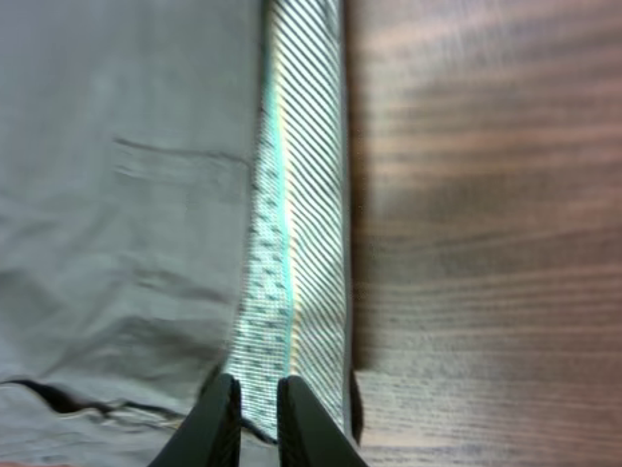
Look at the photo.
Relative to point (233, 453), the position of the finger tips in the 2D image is higher.
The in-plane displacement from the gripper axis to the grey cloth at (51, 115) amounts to 10.0 centimetres to the left and 3.9 centimetres up.
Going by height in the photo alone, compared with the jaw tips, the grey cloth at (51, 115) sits higher.
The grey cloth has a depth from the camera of 20.8 centimetres.
